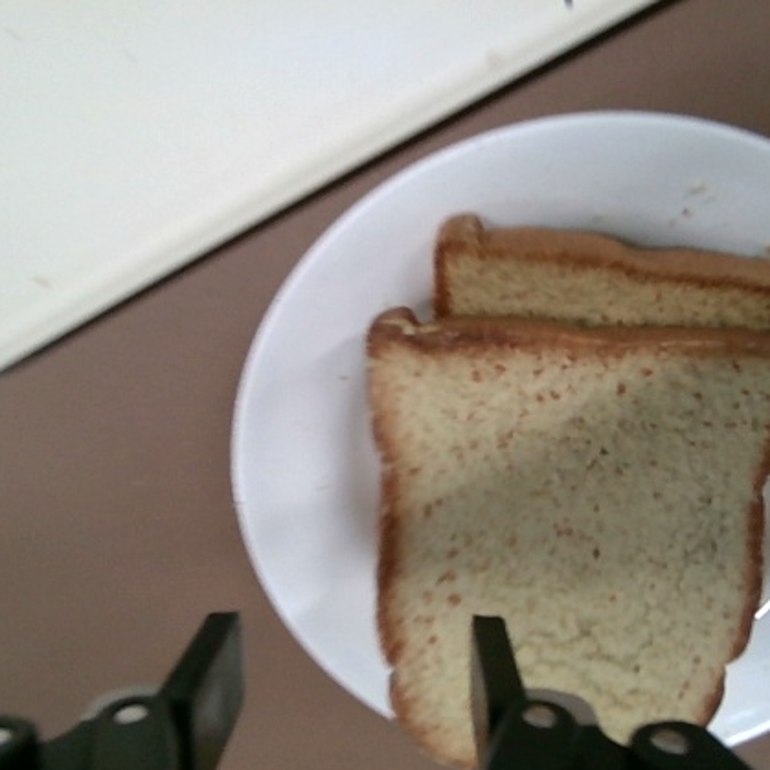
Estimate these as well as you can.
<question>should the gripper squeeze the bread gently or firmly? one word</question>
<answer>Gently</answer>
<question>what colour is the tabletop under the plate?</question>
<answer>Dull brown</answer>
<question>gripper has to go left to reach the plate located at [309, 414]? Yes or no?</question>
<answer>yes</answer>
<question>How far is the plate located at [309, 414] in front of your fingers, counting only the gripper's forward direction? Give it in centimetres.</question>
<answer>7.2 cm</answer>
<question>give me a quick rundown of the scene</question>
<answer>Two slices of bread overlap on a round white plate, which sits on a brown surface and runs off the right side of the view. A flat off-white panel or surface fills the upper left corner. The dark gripper fingers show along the bottom edge, one of them over the front slice.</answer>
